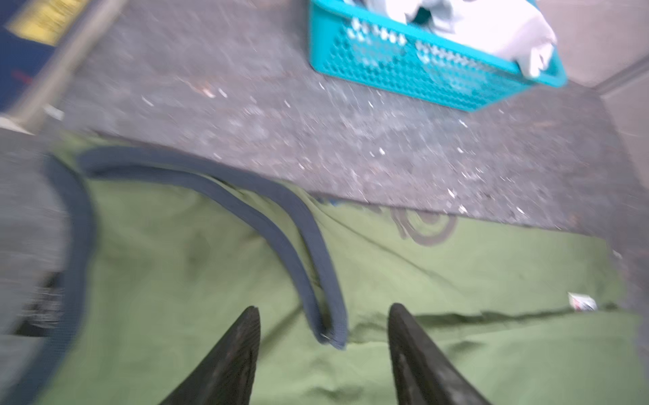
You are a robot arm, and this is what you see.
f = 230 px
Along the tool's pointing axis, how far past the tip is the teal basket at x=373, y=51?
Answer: 0.24 meters
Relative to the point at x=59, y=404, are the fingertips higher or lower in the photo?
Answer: higher
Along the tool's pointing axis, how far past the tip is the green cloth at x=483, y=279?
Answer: 0.14 meters
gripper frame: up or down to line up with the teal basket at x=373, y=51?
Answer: up
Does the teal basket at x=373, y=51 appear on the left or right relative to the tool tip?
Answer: right
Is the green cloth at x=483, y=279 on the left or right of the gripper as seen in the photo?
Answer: right
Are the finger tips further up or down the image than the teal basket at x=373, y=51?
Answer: down
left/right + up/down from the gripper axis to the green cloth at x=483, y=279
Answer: 0.19 meters right, 0.12 meters down
